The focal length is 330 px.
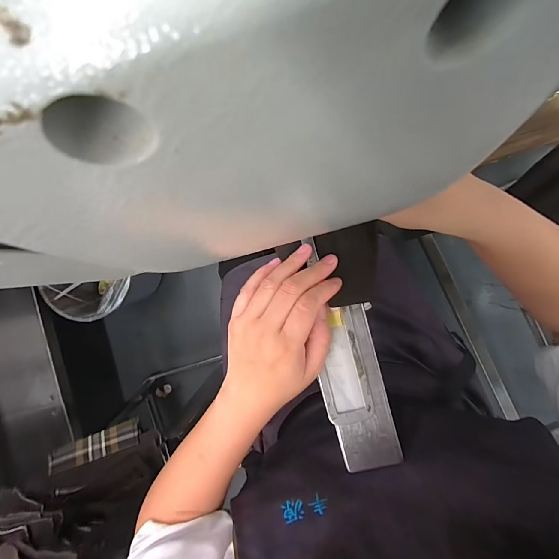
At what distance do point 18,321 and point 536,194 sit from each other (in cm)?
118.2

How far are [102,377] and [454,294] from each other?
123.6 centimetres

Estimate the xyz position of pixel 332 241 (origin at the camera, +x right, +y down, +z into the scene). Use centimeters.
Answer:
(4.5, -3.2, 28.2)

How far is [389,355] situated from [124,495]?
0.441m

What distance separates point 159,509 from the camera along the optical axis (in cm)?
32.4

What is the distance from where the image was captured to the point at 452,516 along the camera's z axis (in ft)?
0.771

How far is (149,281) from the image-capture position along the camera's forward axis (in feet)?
3.664

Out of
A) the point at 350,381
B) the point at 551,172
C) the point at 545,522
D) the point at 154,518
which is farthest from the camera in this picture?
the point at 551,172

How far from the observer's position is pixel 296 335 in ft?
0.803

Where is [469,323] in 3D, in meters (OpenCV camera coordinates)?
(0.521, 0.120, 0.912)

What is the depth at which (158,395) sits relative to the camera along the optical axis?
3.641ft

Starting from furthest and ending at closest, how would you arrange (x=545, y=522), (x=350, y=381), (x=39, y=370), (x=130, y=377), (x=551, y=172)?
(x=130, y=377) → (x=39, y=370) → (x=551, y=172) → (x=350, y=381) → (x=545, y=522)

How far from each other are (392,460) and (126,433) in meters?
0.501

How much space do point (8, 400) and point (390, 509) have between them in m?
1.050

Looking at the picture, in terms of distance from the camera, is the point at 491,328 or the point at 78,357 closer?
the point at 491,328

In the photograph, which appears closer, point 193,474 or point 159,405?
point 193,474

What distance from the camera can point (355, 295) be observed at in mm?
286

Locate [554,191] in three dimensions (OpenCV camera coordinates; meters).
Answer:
(0.445, -0.142, 0.537)

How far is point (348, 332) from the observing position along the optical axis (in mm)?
286

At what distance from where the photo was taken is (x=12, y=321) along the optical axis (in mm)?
867

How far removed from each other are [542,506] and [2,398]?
3.785 ft

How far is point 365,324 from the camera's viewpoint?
0.287m

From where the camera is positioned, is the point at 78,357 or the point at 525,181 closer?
the point at 525,181
